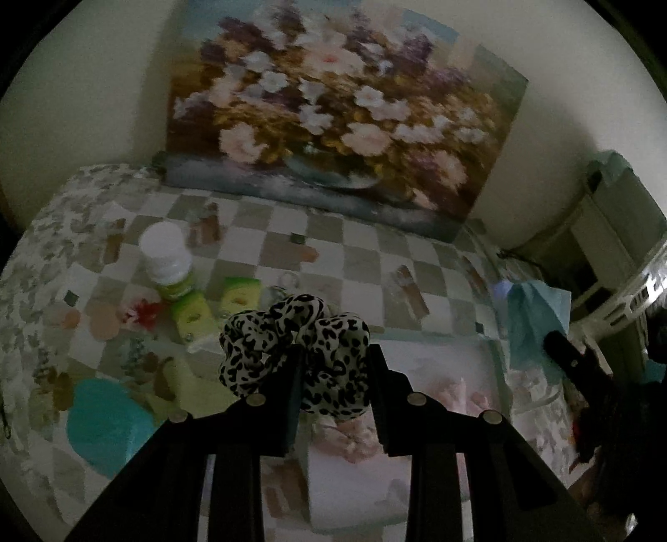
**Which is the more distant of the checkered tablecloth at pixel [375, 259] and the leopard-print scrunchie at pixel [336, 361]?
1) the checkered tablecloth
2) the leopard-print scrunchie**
1

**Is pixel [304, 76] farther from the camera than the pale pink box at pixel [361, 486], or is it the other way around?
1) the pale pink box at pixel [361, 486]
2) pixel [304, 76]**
2

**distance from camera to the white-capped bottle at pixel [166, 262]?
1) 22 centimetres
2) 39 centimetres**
1

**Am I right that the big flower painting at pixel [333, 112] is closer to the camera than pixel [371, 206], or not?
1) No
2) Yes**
2

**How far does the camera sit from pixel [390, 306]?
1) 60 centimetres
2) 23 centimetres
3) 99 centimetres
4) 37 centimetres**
4

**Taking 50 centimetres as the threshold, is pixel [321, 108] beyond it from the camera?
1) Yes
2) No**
2

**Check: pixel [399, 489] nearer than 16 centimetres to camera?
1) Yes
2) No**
2

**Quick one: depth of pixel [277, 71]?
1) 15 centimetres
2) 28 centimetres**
2

